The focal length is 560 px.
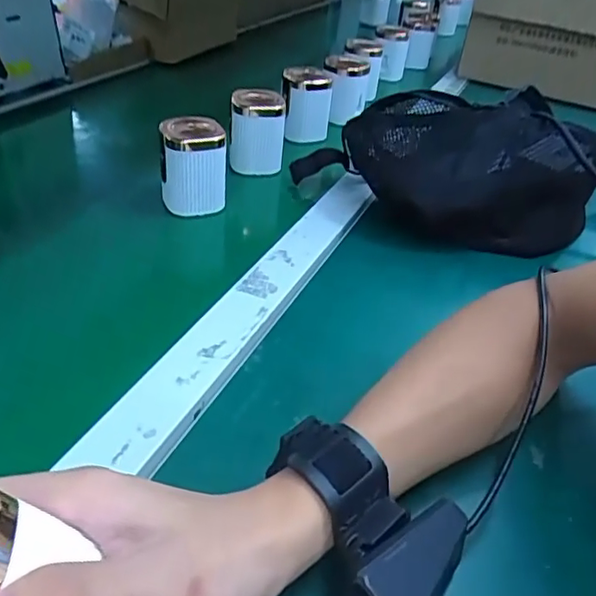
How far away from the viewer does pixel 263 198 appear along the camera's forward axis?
60.1 cm

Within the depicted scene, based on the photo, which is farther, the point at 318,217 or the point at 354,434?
the point at 318,217

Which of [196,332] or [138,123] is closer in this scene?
[196,332]

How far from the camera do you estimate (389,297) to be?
1.624ft

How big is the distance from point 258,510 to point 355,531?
4.5 centimetres

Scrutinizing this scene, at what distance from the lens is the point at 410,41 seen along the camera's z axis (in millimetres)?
900

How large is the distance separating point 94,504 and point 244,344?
0.588 feet

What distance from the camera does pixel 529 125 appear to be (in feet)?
1.60

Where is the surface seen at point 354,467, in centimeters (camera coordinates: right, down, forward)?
(2.5, 7.4, 24.1)

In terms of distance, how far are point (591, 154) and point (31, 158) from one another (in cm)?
62.0

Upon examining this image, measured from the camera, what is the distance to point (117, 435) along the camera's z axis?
0.985ft

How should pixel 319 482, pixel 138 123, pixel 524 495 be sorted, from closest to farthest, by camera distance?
pixel 319 482 → pixel 524 495 → pixel 138 123

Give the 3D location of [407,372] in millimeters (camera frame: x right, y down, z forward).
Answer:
(60, 41, 306)

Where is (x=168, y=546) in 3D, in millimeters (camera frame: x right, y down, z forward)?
(-42, 81, 180)

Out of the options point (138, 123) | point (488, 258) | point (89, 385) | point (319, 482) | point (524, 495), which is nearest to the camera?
point (319, 482)

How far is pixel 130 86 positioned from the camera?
30.31 inches

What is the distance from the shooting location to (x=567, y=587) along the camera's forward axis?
0.874 feet

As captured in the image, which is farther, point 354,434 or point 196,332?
point 196,332

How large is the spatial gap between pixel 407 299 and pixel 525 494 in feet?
0.74

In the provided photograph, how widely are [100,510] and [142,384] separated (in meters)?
0.14

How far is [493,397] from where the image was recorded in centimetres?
29.4

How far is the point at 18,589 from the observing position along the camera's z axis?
0.493 feet

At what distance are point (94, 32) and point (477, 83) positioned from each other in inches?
24.30
